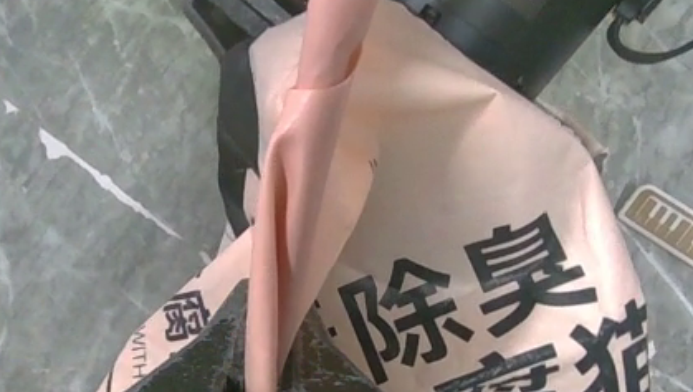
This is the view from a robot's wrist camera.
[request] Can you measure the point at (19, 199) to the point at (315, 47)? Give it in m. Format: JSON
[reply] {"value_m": 0.312}
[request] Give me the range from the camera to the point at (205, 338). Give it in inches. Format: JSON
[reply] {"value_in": 4.4}
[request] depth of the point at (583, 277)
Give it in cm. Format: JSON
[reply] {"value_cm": 15.3}
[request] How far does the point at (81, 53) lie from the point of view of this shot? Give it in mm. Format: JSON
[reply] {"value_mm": 380}
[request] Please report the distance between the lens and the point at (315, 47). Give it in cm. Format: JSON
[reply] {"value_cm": 8.4}
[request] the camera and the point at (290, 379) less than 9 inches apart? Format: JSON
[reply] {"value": true}
